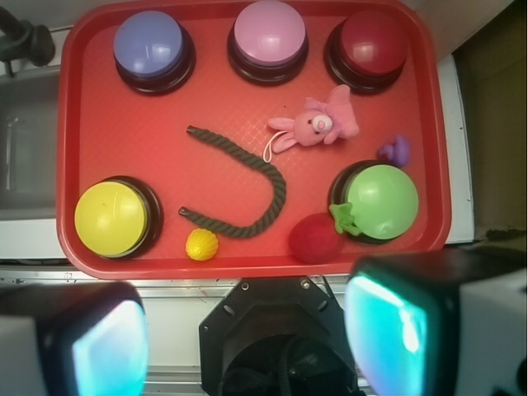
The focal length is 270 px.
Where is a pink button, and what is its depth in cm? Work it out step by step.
Pixel: (268, 37)
Edge pixels: (233, 33), (305, 33)
Size in the image = 305 - 233 = 72 px
Physical size: about 7.1 cm
Depth = focal length * physical size / size in the image = 270 * 7.1 / 72 = 26.6 cm
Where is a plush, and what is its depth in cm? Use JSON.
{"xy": [318, 124], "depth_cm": 25.4}
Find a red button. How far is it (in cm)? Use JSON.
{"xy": [368, 46], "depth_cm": 26.2}
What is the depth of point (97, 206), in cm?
24.6
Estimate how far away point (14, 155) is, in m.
0.289
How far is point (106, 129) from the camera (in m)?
0.289
